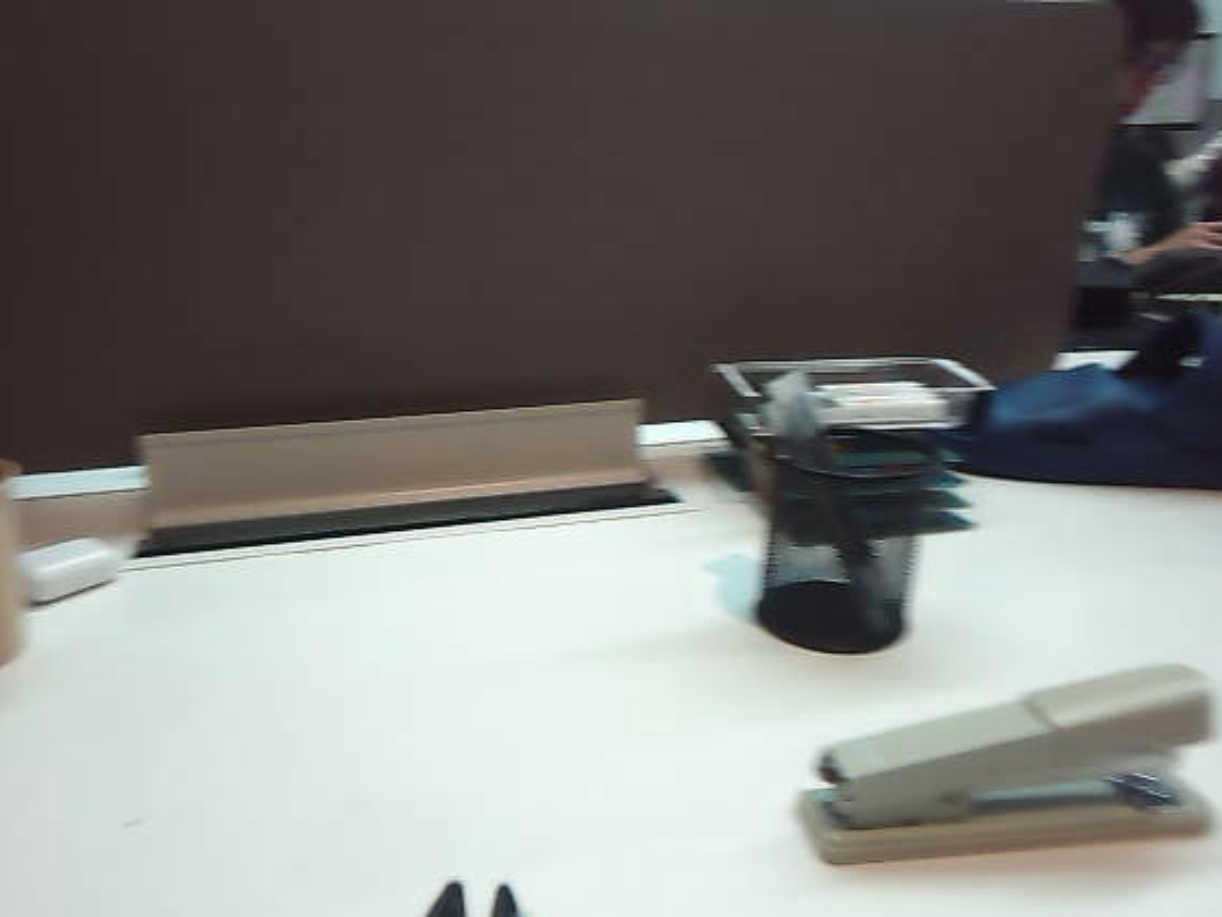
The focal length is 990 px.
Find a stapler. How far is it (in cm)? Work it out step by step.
Position in the image: (1064, 763)
Edges: (826, 780), (1173, 749)
Size in the image = √((1173 − 826)² + (780 − 749)²) = 348 px
Physical size ≈ 12.9 cm
Distance = focal length × physical size ÷ size in the image = 990 × 12.9 ÷ 348 = 36.7 cm
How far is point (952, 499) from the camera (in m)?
0.696
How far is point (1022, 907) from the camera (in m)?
0.344
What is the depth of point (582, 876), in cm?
35.9
